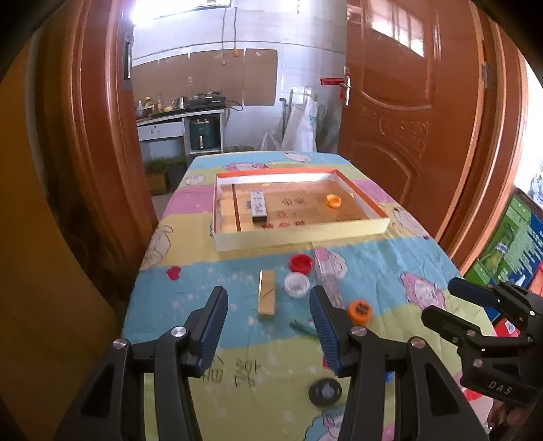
Checking: how far is the point at x=292, y=241 from my camera right now? Give it in cm. No need to be exact.
31 cm

in the picture how much farther away the point at x=308, y=83 is than the point at x=242, y=290
Give it in cm. No need to be exact.
150 cm

Tell me how much more distant the point at x=307, y=106 is than the point at x=337, y=301. Give it in cm. No need to be exact.
108 cm

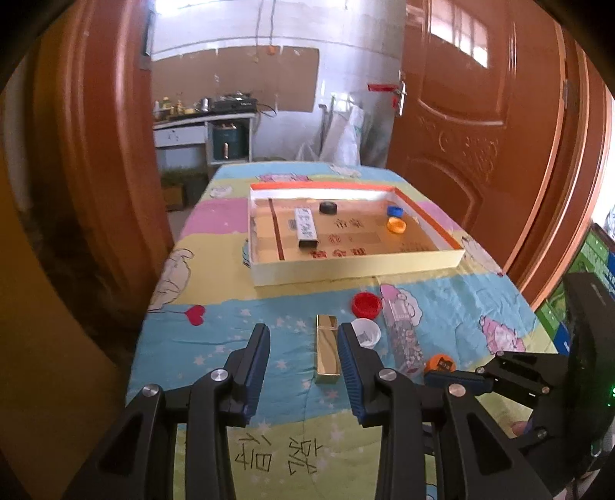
Checking: how far is the point at x=393, y=388 from my camera right now? Give it in cm. No need to be exact.
7 cm

in the picture how much farther away the point at x=414, y=120 is than the point at x=457, y=319
Give it in cm. No need to be exact.
58 cm

Tell me how much more distant the point at x=144, y=269 is than the point at x=334, y=371. Give it in cm. No need to be exact.
5 cm

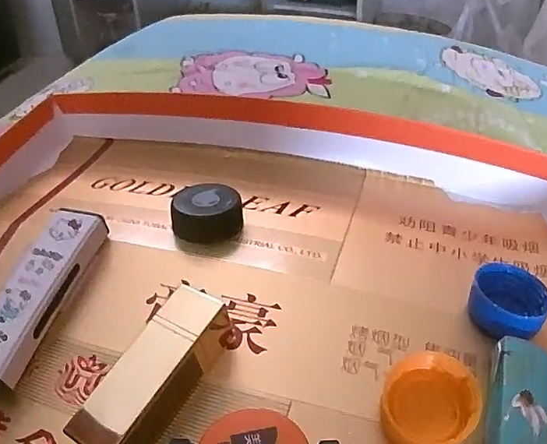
Checking: how far is the point at x=368, y=4 from my camera right now? Give it in cm. No need to be exact.
149 cm

Tell me how much more distant the point at x=167, y=161 is than the point at x=67, y=417. Give it in cm. No need to be exact.
11 cm

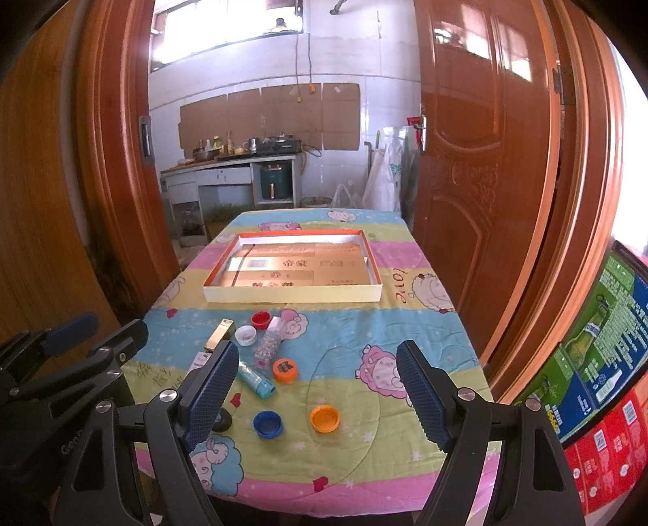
Checking: how far is the point at x=472, y=251 from my camera right now? Give it in cm. No need to be exact.
70 cm

Tell me how much more distant the point at x=460, y=129 is than the point at x=346, y=294. Give it in cm. No need to be exact.
26 cm

